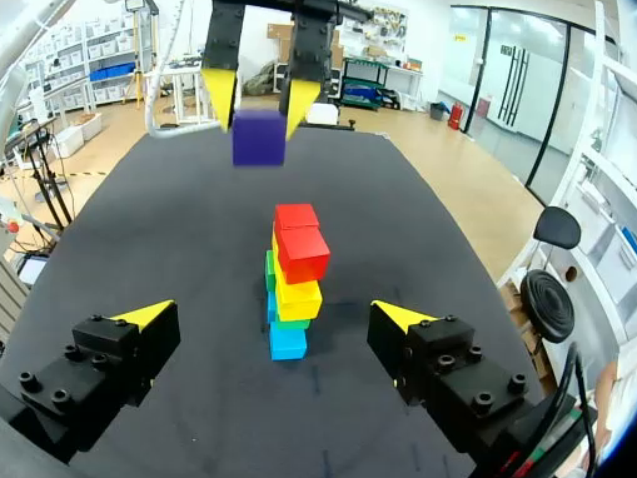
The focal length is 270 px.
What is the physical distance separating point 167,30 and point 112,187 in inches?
165.56

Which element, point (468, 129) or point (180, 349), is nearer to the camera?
point (180, 349)

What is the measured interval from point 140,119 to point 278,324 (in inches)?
138.62

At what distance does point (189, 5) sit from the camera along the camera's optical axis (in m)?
2.38

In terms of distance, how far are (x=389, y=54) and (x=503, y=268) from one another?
3.92 meters

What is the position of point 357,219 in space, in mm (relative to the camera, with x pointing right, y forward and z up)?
(61, 415, 30)

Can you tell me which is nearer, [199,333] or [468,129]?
[199,333]

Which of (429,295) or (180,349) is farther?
(429,295)

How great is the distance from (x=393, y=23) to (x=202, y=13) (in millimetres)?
3109

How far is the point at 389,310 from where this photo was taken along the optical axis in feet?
0.32

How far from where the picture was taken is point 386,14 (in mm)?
3087

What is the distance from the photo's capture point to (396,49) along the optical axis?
355.6cm

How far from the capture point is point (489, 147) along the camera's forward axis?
3.38 metres

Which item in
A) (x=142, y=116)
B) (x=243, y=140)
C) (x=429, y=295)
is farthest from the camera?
(x=142, y=116)

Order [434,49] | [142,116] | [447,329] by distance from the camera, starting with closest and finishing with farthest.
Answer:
[447,329] → [142,116] → [434,49]

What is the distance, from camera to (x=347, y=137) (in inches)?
26.13

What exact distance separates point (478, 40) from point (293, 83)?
4.96 metres

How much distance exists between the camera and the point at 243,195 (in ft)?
1.37

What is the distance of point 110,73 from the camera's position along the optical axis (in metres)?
2.54

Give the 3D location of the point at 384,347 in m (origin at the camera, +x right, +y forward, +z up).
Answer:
(0.026, 0.092, -0.041)

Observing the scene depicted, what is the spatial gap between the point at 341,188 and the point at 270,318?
293 millimetres

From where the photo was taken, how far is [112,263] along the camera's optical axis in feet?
0.88

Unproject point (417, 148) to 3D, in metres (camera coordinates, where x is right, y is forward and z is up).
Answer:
(1.159, 2.765, 1.003)
